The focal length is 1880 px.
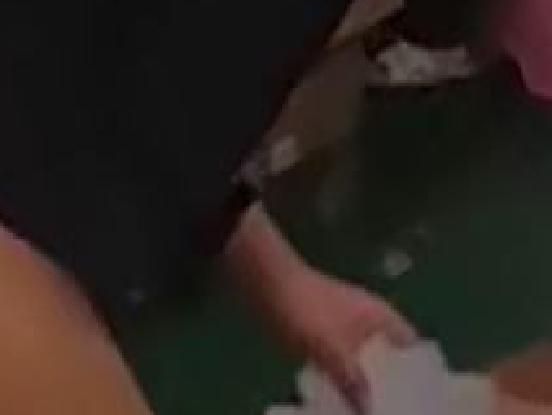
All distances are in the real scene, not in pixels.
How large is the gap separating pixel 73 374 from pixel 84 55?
0.856 feet

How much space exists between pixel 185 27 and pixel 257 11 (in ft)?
0.18

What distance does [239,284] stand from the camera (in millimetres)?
1468

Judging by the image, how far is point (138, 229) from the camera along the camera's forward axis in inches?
54.65

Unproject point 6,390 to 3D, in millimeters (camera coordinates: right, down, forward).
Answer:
(-146, 100, 1043)

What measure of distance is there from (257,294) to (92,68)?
0.31m

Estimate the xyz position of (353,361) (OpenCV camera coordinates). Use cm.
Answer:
(6.2, 12.3, 150.2)

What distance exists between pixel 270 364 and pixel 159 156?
0.833 ft

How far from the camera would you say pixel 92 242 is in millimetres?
1376

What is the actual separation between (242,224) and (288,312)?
0.11m

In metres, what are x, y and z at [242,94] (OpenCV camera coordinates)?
(-0.023, -0.078, 1.316)

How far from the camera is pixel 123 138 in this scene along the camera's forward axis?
1310mm

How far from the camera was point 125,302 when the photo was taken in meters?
1.44

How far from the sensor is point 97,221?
1.36 meters

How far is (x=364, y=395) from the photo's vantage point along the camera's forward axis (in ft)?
4.91

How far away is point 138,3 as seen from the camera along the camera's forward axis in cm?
120.1

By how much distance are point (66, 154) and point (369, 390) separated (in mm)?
348

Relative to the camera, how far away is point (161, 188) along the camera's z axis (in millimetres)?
1370
